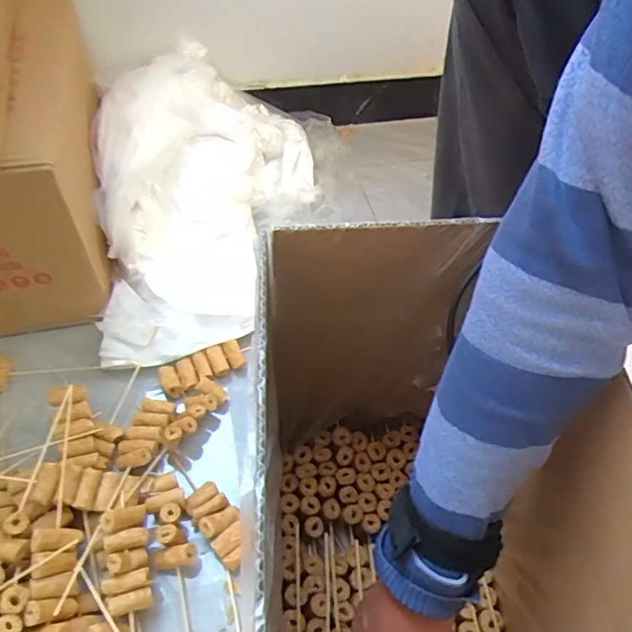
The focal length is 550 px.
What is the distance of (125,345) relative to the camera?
0.642 meters

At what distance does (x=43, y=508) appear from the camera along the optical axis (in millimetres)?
514

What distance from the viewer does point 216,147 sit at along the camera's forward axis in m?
0.756

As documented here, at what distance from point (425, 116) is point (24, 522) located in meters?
0.893

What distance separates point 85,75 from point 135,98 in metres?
0.119

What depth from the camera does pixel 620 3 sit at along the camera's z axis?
22.2 cm

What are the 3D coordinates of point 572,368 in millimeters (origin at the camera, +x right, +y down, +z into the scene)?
(130, 26, 275)

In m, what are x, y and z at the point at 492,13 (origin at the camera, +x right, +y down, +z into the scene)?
(0.114, -0.195, 0.352)

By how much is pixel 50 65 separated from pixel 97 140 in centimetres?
11.4

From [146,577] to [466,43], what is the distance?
508 mm

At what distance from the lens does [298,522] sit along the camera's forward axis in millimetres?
513

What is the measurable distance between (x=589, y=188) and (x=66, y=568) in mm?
503

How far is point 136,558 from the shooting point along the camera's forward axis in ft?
1.631

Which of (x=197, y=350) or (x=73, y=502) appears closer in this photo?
(x=73, y=502)

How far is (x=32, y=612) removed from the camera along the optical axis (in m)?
0.451

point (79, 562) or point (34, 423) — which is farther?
point (34, 423)

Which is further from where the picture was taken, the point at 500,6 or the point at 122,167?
the point at 122,167

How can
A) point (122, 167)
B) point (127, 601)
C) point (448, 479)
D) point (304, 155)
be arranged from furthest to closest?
point (304, 155), point (122, 167), point (127, 601), point (448, 479)

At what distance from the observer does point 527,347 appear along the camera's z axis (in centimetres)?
27.0

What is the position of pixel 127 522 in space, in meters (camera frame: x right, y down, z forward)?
(-0.175, 0.191, 0.505)

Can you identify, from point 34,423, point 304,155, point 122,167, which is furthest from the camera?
point 304,155

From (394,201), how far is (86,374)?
531mm

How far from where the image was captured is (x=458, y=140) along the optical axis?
0.441 meters
